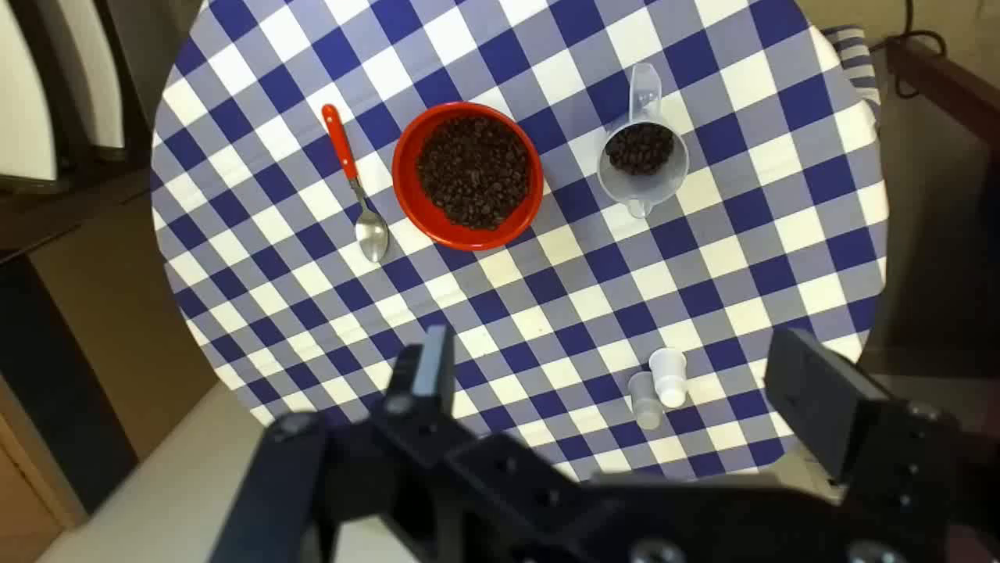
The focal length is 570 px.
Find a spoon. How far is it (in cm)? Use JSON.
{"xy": [369, 227], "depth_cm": 70.3}
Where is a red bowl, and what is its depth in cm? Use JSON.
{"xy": [466, 239], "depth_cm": 63.8}
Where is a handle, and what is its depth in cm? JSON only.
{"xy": [334, 127], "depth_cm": 64.6}
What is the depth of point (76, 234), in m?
1.16
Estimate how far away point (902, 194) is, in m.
1.33
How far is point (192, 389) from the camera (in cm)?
147.9
